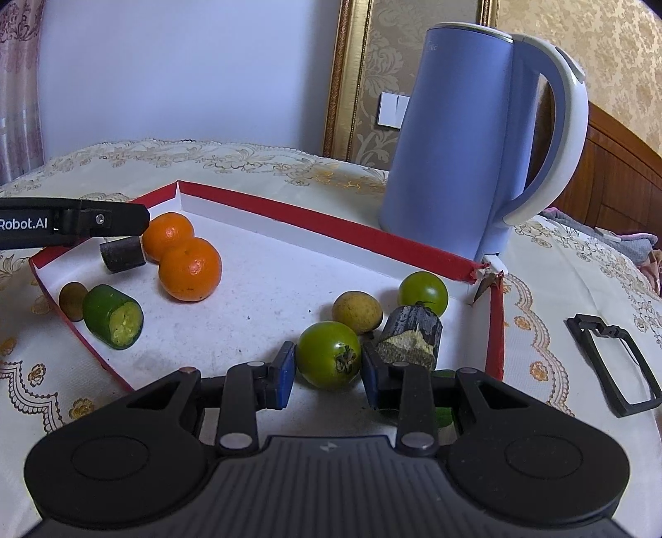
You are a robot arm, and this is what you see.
farther object (the spot at column 551, row 228 | the green tomato at column 328, row 351) = the spot at column 551, row 228
straight-line distance the spot at column 551, row 228 to the red-rimmed white tray at column 331, row 231 = 43.4 cm
the tall blue kettle at column 462, row 166 behind the yellowish fruit at column 356, row 311 (depth) = 5.8 cm
the spot at column 225, row 202 distance to camera = 28.6 cm
